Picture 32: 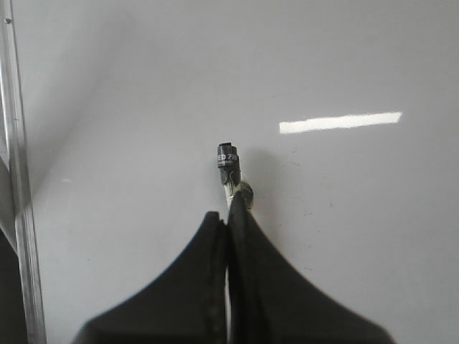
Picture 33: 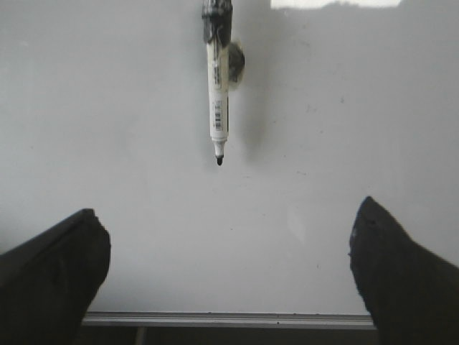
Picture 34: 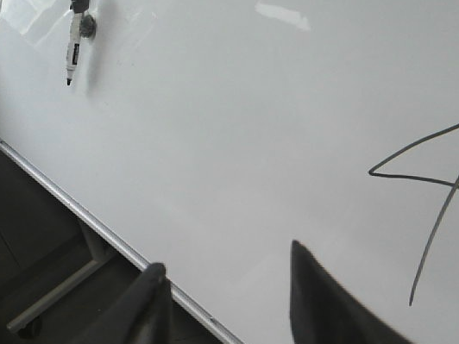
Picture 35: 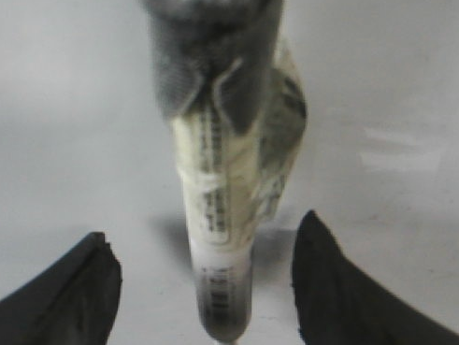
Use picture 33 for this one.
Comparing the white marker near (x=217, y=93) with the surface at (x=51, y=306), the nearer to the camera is the surface at (x=51, y=306).
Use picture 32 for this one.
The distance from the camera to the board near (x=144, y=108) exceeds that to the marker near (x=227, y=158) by 60 mm.
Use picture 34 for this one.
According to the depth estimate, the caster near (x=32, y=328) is 1216 mm from the camera.
